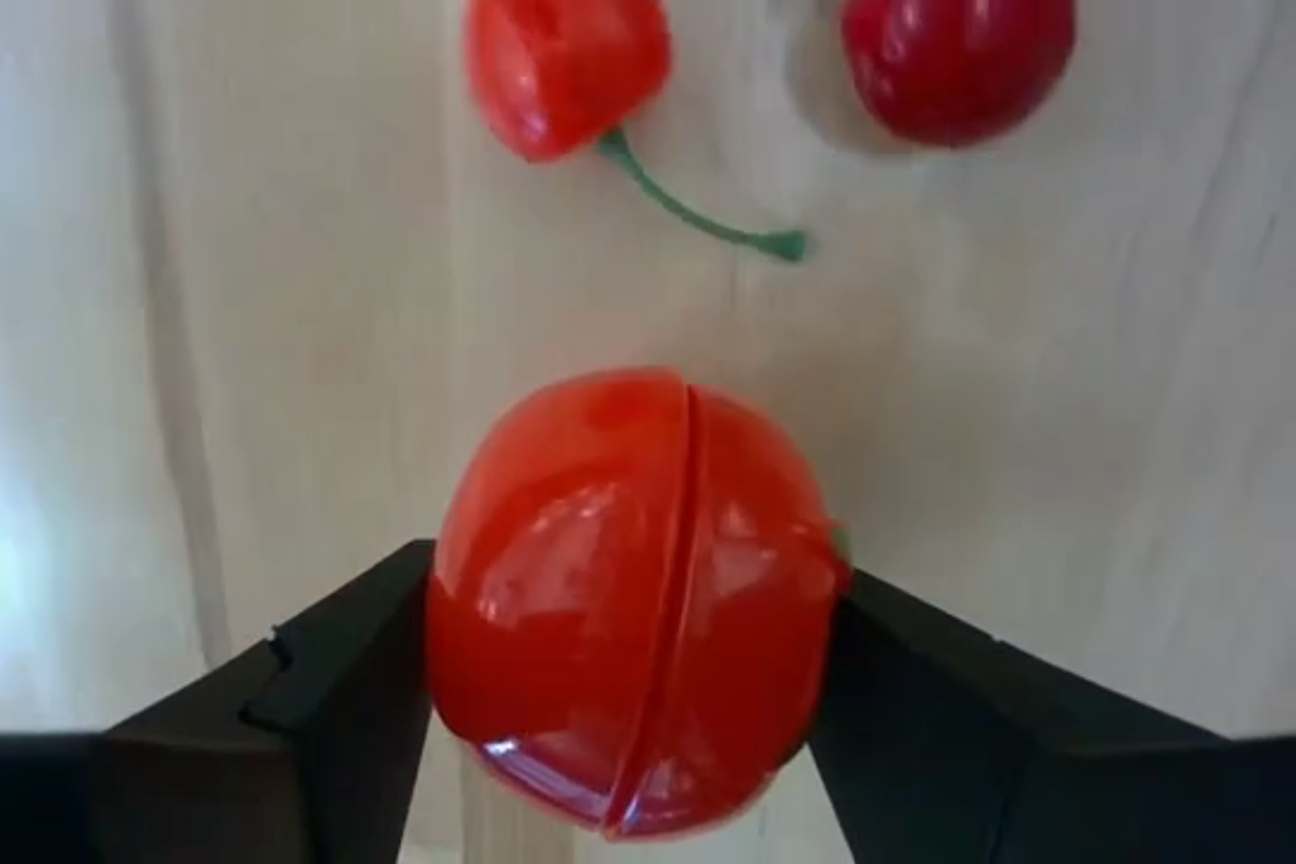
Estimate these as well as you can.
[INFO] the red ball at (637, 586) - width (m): 0.044
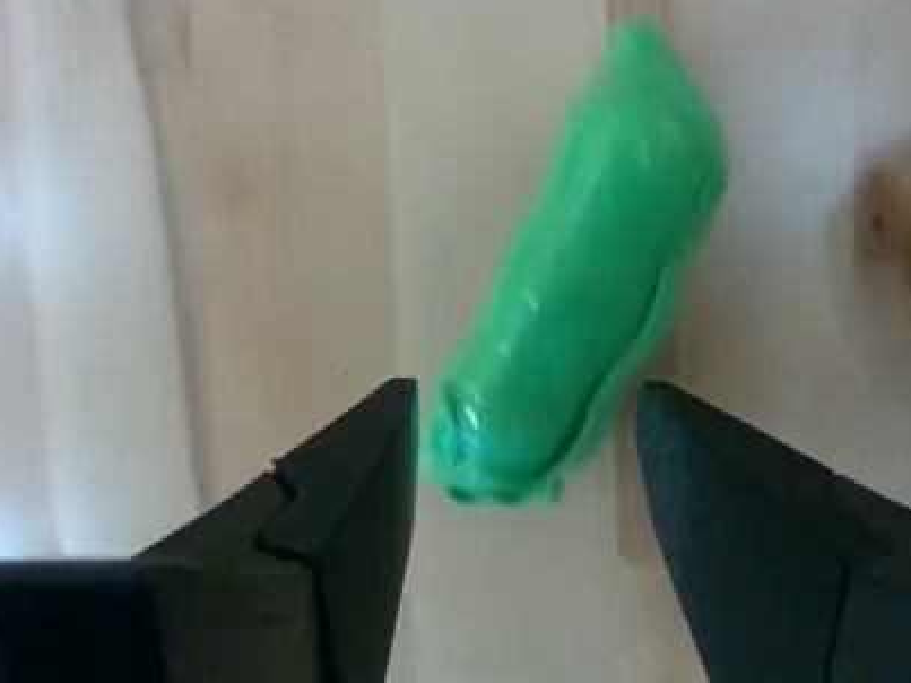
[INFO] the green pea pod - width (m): 0.028
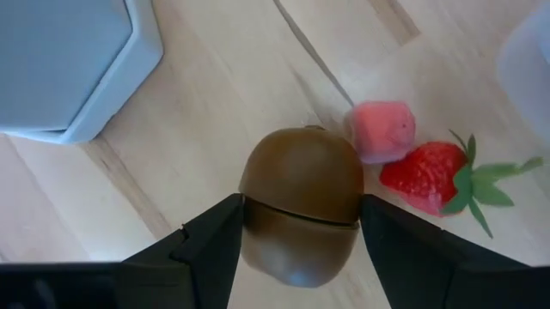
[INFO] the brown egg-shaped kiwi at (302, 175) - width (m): 0.046
